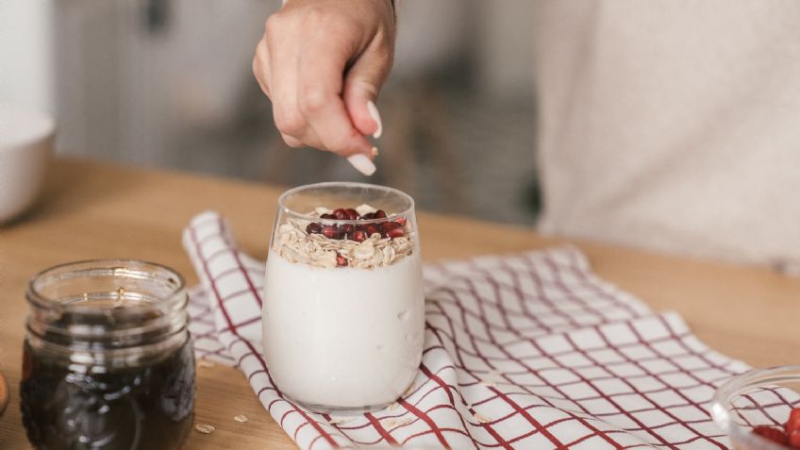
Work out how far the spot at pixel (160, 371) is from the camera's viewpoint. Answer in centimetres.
58.4 cm
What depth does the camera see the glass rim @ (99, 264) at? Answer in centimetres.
63.8 cm
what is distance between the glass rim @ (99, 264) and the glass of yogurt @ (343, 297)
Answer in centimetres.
11.7 cm
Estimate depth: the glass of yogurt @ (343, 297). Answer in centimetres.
63.1 cm
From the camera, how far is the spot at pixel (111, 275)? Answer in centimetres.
63.9 cm
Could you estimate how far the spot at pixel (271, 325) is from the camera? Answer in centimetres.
65.8 cm
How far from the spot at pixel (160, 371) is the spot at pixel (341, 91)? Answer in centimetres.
16.1 cm
